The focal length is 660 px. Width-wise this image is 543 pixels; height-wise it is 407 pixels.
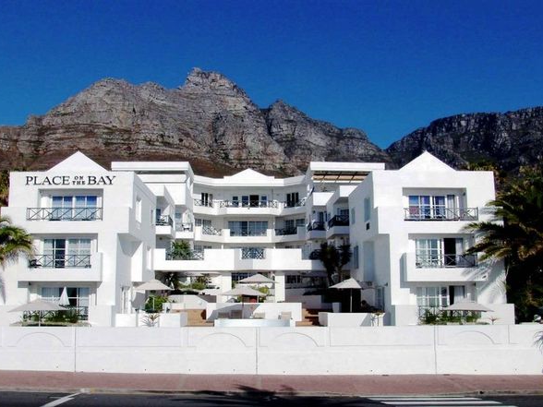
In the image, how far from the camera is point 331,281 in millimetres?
43992

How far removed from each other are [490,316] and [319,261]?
1407 cm

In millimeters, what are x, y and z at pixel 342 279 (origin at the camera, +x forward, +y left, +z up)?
(43339, -4656, -4991)

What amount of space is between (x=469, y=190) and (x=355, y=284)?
800 cm

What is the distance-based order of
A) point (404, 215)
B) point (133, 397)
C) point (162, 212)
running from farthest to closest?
point (162, 212), point (404, 215), point (133, 397)

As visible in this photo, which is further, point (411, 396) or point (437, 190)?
point (437, 190)

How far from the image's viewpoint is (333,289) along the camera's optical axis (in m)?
41.6

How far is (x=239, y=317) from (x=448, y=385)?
18.8 m

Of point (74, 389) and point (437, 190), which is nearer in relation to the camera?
point (74, 389)

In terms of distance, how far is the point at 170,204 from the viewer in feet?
157

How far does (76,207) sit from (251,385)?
61.3ft

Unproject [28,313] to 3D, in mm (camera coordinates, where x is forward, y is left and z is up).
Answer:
(32183, 11938, -5392)

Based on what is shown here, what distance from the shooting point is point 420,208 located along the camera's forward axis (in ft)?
118

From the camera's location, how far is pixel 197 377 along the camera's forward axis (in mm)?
22017

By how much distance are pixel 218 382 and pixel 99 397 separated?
406cm

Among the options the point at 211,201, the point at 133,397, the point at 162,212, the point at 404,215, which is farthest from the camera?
the point at 211,201

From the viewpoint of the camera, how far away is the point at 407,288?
34290 millimetres

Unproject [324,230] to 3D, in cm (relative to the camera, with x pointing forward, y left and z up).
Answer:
(4805, -388, -196)

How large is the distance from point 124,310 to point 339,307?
1222 cm

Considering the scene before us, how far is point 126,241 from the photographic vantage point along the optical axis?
37.1 m

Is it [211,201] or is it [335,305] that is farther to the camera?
[211,201]

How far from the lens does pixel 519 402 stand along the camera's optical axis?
1823 centimetres

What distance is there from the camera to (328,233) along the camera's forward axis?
152ft
